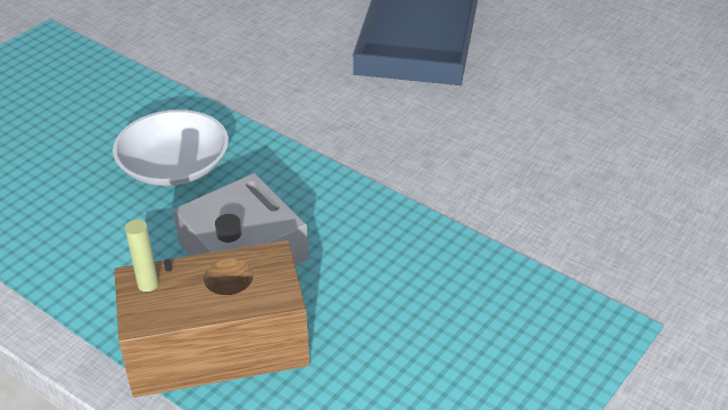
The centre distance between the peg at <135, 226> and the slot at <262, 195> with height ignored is 0.122 m.
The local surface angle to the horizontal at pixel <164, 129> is 44°.
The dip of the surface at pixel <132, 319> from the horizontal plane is 0°.
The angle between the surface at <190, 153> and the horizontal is 0°.
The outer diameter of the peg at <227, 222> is 0.017 m.
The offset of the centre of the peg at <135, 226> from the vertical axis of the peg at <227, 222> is 0.078 m.
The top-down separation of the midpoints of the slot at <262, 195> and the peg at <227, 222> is 0.044 m.
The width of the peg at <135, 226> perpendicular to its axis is 0.013 m.
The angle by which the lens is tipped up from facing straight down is 48°.
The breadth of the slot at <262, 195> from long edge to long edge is 0.008 m.
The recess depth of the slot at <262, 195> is 0.008 m.
